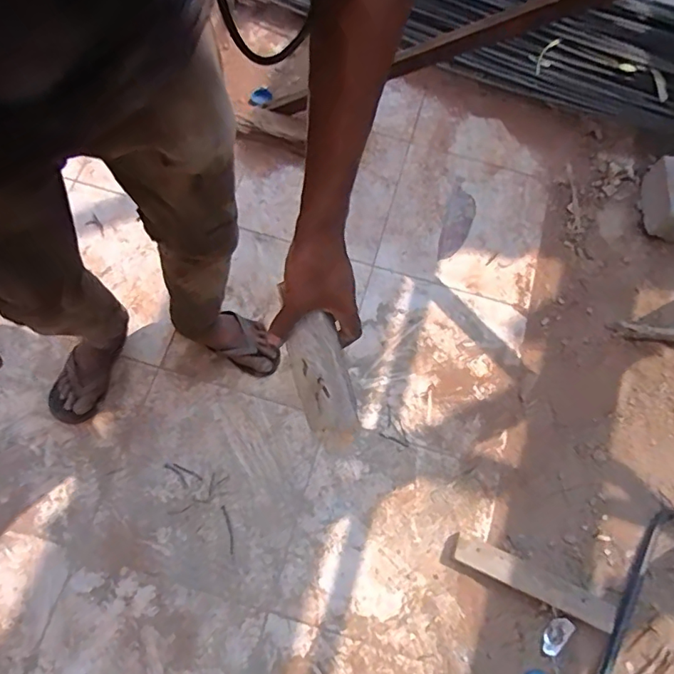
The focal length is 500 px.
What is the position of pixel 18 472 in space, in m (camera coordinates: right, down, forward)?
(-0.662, 0.280, 1.045)

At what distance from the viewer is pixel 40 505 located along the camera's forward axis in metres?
1.024

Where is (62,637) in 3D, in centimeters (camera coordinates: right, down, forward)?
(-51.9, 56.8, 95.1)

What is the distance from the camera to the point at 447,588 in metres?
1.006

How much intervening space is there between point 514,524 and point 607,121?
3.500 feet

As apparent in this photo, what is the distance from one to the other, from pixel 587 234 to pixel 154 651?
4.421 ft

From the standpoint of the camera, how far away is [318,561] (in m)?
1.020

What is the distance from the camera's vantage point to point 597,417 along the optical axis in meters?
1.155

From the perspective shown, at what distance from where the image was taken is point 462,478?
1.086m

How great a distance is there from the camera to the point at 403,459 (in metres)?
1.088

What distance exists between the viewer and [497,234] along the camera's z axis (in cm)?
126.5

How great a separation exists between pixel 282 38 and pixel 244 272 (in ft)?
2.311

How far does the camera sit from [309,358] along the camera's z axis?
517 mm

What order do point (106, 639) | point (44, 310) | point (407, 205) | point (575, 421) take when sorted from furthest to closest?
1. point (407, 205)
2. point (575, 421)
3. point (106, 639)
4. point (44, 310)

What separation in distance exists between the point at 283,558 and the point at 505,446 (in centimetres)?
53.2

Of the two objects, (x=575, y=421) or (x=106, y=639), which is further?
(x=575, y=421)

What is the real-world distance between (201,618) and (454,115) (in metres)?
1.337

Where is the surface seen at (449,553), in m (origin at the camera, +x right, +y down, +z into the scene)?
(0.230, 0.443, 1.030)

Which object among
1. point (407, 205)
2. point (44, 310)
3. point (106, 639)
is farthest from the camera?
point (407, 205)

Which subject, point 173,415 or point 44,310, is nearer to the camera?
point 44,310

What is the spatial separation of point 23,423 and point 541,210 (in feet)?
4.353

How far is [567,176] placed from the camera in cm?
133.4

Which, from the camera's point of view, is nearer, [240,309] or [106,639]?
[106,639]
